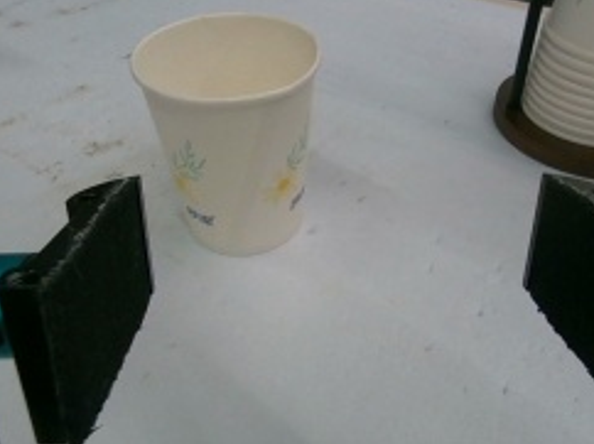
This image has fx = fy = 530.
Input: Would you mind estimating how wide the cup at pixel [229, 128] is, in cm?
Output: 5.7 cm
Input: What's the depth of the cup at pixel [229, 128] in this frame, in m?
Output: 0.178 m
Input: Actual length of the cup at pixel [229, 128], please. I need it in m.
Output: 0.096 m
